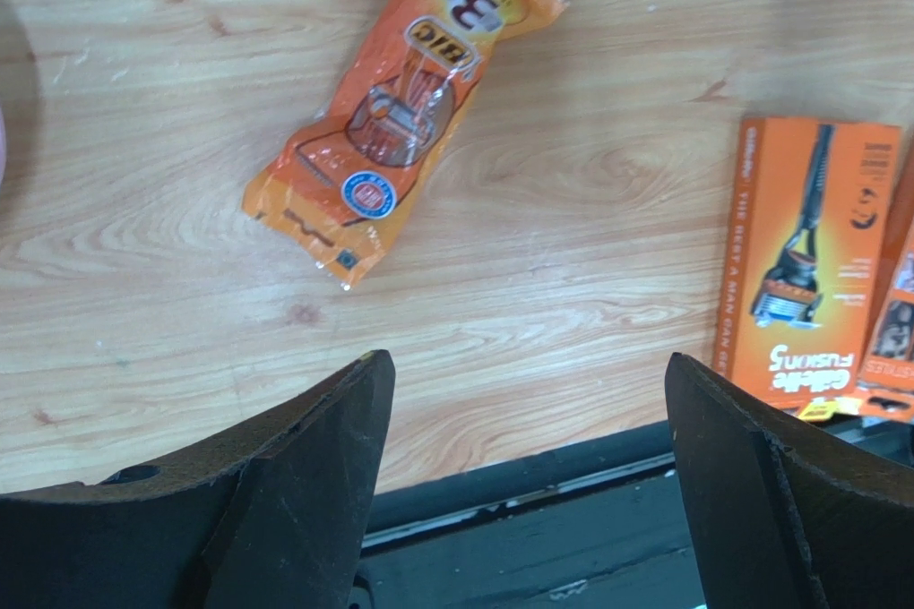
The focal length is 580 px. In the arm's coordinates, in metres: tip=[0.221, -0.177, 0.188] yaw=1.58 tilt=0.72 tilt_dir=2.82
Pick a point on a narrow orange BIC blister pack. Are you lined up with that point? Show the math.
Narrow orange BIC blister pack: at (334, 191)
Where the gripper would land, going straight down: (441, 261)
Error right in the picture ≈ -0.054 m
Error up in the picture ≈ 0.038 m
Picture right, in the arm's axes = (cos(yaw), sin(yaw)) = (cos(1.58), sin(1.58)) = (-0.009, 1.000)
Picture up, in the arm's axes = (-sin(yaw), cos(yaw)) = (-1.000, -0.009)
Move = error right * picture right + error up * picture up = -0.054 * (-0.009, 1.000) + 0.038 * (-1.000, -0.009) = (-0.038, -0.054) m
Goal = tip + move = (0.221, -0.177) + (-0.038, -0.054) = (0.183, -0.231) m
Distance to move = sqrt((-0.038)^2 + (-0.054)^2) = 0.066 m
Lined up (within 0.02 m)? 0.066 >= 0.02, so no
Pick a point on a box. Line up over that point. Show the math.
Box: at (816, 164)
Where the gripper would land, going straight down: (441, 261)
Error right in the picture ≈ 0.219 m
Error up in the picture ≈ 0.057 m
Picture right, in the arm's axes = (cos(yaw), sin(yaw)) = (cos(1.58), sin(1.58)) = (-0.009, 1.000)
Picture up, in the arm's axes = (-sin(yaw), cos(yaw)) = (-1.000, -0.009)
Move = error right * picture right + error up * picture up = 0.219 * (-0.009, 1.000) + 0.057 * (-1.000, -0.009) = (-0.059, 0.218) m
Goal = tip + move = (0.221, -0.177) + (-0.059, 0.218) = (0.162, 0.041) m
Distance to move = sqrt((-0.059)^2 + 0.218^2) = 0.226 m
Lined up already (within 0.02 m)? 0.226 >= 0.02, so no
